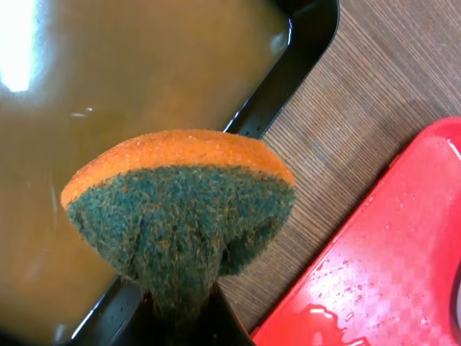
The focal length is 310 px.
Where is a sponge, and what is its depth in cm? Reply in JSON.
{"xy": [180, 208], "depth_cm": 6.6}
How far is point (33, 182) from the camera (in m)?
0.175
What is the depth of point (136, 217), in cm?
6.8
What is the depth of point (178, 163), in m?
0.064
